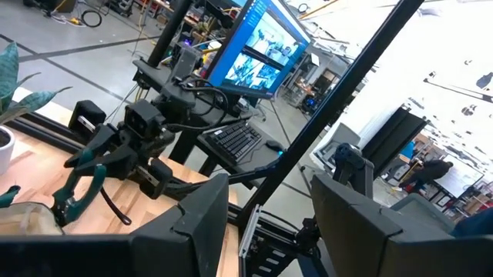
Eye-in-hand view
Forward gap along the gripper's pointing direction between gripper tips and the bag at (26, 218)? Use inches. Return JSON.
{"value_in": 7.3}
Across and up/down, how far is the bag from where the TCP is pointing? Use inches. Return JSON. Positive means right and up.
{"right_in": -12.4, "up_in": -6.3}
